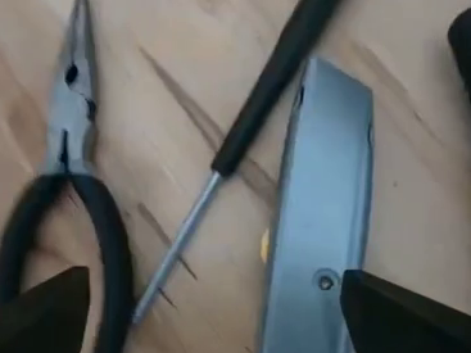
1. do i go right to grab the pliers @ column 108, row 232? Write 1 for yes and 0 for no.
0
2. Ignoring left-right and up-down, how far ahead of the fingers along the gripper's pointing direction is the pliers @ column 108, row 232? Use centimetres. A rough figure will do. Number only.
4
